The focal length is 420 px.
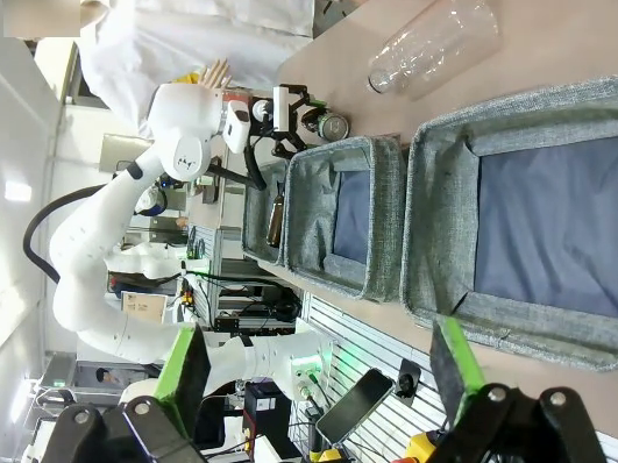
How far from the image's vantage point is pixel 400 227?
539mm

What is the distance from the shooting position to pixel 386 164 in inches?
20.69

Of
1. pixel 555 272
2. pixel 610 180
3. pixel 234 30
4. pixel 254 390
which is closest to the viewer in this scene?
pixel 610 180

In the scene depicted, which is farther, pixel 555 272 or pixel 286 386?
pixel 286 386

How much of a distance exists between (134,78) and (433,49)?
2.955 ft

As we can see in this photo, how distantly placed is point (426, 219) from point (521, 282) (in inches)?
5.43

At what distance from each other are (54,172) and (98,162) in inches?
26.61

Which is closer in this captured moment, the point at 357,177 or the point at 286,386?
the point at 357,177

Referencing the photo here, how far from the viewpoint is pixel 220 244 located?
8.026 feet

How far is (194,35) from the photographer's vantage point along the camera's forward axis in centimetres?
108.3

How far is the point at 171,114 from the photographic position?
69.3 centimetres

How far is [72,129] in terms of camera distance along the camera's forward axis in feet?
17.00

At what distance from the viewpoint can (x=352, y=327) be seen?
0.98 metres

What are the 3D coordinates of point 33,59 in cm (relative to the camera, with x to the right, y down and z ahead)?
(-287.6, -177.1, 345.9)

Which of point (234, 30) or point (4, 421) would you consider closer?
point (234, 30)

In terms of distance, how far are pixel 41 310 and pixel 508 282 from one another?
5.87 metres

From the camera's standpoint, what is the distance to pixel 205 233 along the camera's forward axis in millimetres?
2648

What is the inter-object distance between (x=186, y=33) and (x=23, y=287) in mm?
4153

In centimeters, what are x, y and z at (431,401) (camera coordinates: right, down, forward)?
(22.4, 31.4, 70.9)

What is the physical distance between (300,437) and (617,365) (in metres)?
1.06

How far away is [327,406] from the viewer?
3.299ft

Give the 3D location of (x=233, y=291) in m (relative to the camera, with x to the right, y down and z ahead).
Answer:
(-0.477, 0.380, 2.615)

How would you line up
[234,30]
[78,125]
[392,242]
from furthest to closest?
[78,125], [234,30], [392,242]
